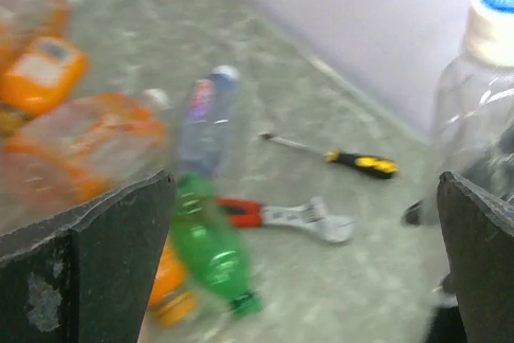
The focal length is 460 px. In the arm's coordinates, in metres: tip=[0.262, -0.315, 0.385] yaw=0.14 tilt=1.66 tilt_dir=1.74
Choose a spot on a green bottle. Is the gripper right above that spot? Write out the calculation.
Green bottle: at (213, 255)
Where the gripper would land: below the image
Error right in the image ≈ 0.019 m
Error up in the image ≈ 0.135 m
Image right, in the arm's axes = (cos(yaw), sin(yaw)) = (cos(0.14), sin(0.14)) = (0.990, 0.140)
Image up, in the arm's axes = (-sin(yaw), cos(yaw)) = (-0.140, 0.990)
Move = error right × image right + error up × image up = 0.019 × (0.990, 0.140) + 0.135 × (-0.140, 0.990) = (0.000, 0.136) m
New position = tip + move = (0.262, -0.315) + (0.000, 0.136) = (0.262, -0.179) m
Length of the move = √(0.000² + 0.136²) = 0.136 m
Lined up (within 0.02 m)? 0.136 ≥ 0.02, so no
